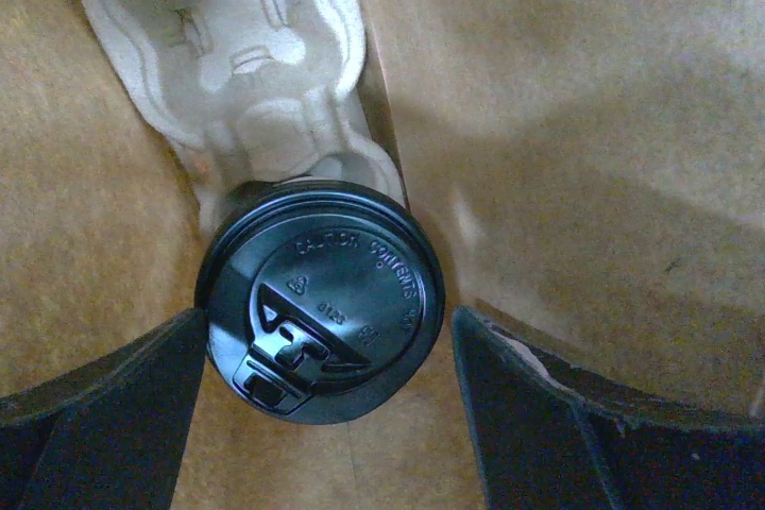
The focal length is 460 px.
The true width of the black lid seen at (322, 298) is 80 mm.
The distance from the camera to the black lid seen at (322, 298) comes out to 145 mm.
